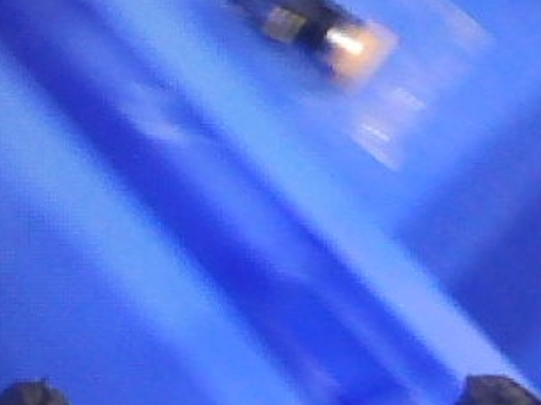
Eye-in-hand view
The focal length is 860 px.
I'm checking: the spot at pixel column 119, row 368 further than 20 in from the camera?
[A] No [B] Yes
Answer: [A] No
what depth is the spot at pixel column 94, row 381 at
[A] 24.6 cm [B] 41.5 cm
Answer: [A] 24.6 cm
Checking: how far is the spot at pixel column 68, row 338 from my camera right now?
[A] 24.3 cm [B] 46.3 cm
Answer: [A] 24.3 cm
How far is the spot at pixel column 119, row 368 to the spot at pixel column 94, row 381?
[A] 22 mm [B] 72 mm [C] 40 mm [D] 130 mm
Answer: [A] 22 mm
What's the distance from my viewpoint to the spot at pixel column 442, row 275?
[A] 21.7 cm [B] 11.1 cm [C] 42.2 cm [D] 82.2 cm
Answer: [C] 42.2 cm
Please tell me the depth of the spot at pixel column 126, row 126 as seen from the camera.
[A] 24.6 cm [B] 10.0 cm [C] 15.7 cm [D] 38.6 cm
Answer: [A] 24.6 cm
